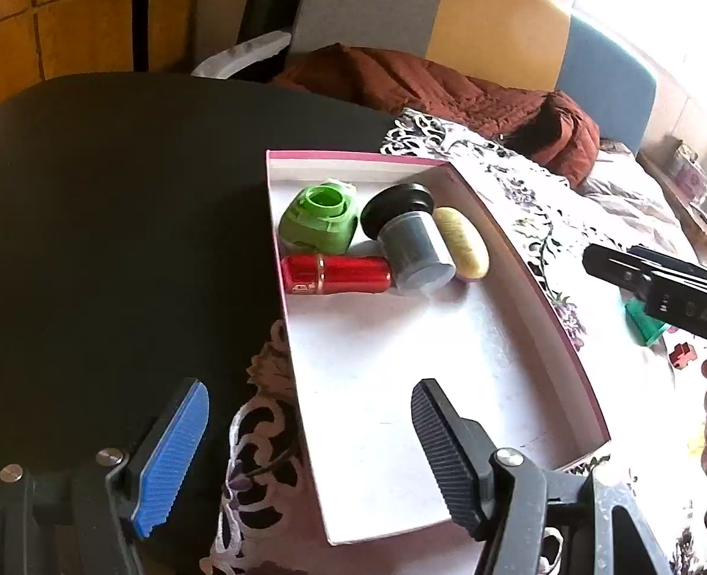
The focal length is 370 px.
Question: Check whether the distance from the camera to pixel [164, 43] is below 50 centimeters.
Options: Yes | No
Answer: No

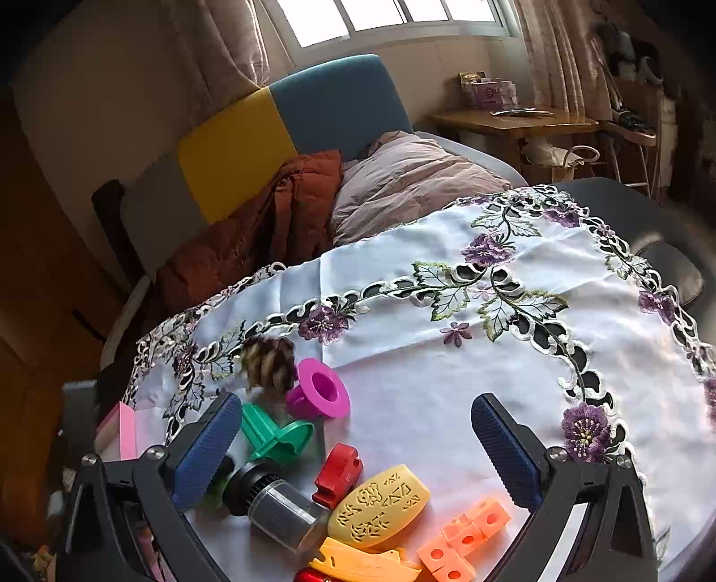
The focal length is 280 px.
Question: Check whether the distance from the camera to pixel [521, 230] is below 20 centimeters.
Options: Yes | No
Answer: No

